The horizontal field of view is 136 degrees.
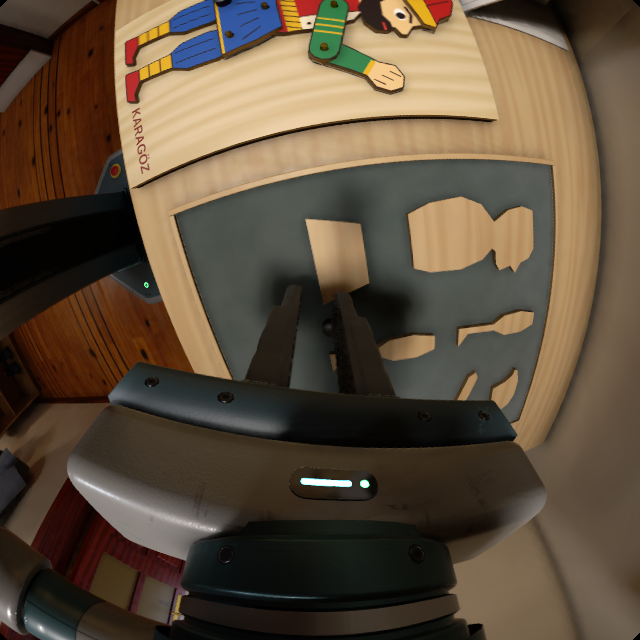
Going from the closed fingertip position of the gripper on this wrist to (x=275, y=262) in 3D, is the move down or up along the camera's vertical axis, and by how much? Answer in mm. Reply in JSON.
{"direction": "up", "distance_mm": 40}

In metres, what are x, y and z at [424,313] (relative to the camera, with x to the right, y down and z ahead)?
(0.109, -0.007, 0.268)

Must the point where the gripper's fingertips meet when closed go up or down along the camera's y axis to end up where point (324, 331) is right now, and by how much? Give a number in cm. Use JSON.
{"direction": "down", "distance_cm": 2.5}

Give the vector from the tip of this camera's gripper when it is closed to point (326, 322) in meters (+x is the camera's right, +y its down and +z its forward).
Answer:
(0.008, 0.016, 0.055)

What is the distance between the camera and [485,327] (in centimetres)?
26.8

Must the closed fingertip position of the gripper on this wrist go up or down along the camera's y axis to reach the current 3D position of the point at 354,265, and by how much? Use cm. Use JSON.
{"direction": "up", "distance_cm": 3.6}

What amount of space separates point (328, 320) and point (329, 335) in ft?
0.05

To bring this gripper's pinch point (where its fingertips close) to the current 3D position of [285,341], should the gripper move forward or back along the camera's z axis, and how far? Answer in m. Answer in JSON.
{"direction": "back", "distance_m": 0.085}

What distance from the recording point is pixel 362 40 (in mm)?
145

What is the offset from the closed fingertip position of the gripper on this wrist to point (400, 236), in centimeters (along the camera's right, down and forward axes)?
(7.7, -6.4, 2.6)

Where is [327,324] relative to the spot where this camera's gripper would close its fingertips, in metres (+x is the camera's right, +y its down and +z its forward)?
(0.009, 0.018, 0.052)

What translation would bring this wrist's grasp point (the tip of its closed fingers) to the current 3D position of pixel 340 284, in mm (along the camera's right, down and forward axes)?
(21, -19, 39)

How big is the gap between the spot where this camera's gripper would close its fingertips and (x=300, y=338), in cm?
8.0

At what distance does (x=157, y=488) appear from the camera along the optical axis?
0.131ft

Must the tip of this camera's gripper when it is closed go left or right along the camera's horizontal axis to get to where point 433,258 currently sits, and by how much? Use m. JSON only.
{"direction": "right", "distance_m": 0.110}

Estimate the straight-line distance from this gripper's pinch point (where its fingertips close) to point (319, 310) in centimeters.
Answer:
5.8

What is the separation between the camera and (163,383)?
0.07 meters

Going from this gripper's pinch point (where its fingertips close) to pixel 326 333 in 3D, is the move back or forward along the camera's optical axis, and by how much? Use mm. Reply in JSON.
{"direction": "forward", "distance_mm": 55}
